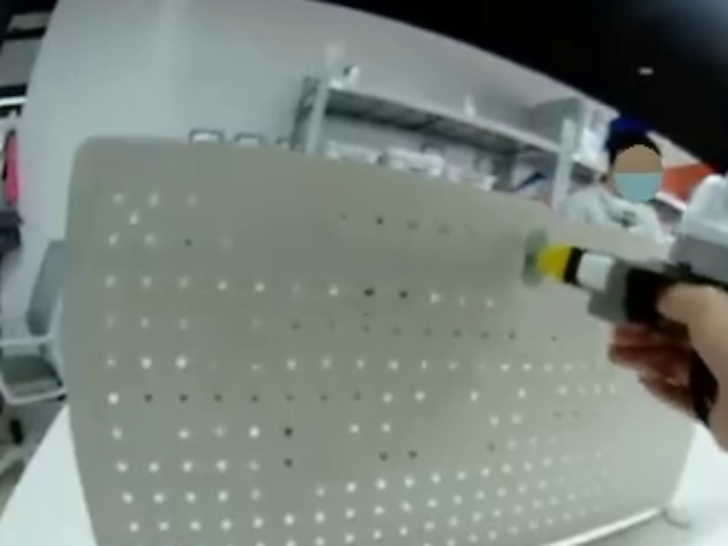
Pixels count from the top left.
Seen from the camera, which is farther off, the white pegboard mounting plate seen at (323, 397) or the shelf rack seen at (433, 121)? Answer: shelf rack
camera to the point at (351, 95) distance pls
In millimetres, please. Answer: 2282
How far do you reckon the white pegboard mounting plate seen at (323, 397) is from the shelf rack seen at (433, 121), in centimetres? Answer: 248.9
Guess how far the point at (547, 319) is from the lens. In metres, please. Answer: 0.385
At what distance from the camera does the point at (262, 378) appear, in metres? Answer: 0.314
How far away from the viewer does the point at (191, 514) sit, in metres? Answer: 0.304
